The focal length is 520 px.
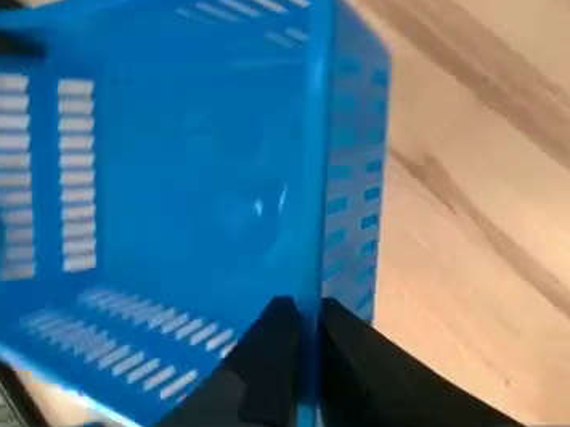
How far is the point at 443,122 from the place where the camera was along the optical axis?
0.244m

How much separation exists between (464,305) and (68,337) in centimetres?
18.1

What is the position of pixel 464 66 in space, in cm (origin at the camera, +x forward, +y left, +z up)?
(23.3, -7.9, 6.5)

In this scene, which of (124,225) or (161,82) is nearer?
(161,82)

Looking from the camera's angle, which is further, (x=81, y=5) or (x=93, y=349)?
(x=93, y=349)

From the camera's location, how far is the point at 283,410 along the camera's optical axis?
6.0cm

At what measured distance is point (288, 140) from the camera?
0.563ft

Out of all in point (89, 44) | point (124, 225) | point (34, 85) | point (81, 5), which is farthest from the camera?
point (124, 225)

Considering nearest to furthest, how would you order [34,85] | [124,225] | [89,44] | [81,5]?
[81,5]
[89,44]
[34,85]
[124,225]

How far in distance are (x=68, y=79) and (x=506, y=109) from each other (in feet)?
0.593

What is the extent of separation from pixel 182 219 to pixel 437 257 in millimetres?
131

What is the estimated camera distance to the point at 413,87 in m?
0.248

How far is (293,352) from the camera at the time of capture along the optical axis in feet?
0.250

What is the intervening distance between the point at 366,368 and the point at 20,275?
17.3 centimetres

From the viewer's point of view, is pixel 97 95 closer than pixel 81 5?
No

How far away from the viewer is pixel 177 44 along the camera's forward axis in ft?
0.538

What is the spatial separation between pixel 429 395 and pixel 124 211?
0.172 metres

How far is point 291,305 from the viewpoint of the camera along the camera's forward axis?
0.316 feet

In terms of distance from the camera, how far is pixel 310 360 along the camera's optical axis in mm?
94

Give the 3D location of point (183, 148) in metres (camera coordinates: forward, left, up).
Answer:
(0.192, 0.038, 0.024)

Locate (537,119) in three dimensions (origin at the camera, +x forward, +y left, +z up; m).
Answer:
(0.221, -0.105, 0.039)

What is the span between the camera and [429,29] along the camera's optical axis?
23.9 centimetres

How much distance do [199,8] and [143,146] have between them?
0.080 m
